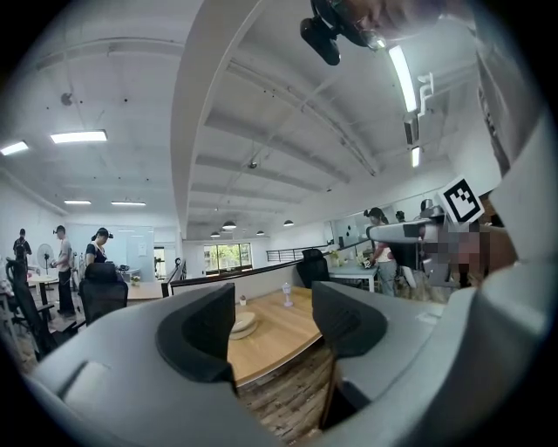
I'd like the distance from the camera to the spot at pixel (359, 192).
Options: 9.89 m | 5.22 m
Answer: 5.22 m
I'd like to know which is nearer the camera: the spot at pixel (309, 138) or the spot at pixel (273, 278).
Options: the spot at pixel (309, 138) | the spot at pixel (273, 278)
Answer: the spot at pixel (273, 278)
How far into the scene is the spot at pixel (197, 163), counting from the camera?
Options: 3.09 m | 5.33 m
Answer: 3.09 m
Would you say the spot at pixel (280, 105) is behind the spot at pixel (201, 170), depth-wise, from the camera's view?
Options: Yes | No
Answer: No
